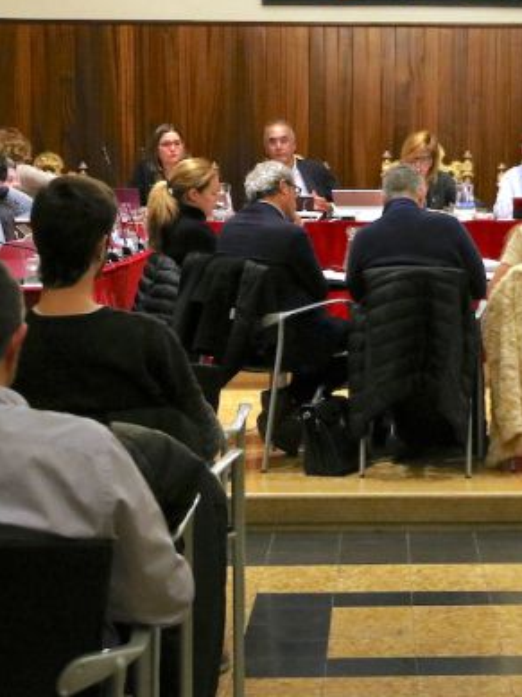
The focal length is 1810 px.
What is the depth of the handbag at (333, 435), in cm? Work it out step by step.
Opposite edges: (329, 394), (329, 476)
True size: about 32.3 cm
Size in pixels = 476 - 394 = 82 px
Depth = focal length * true size / size in pixels = 1810 * 32.3 / 82 = 713.0 cm
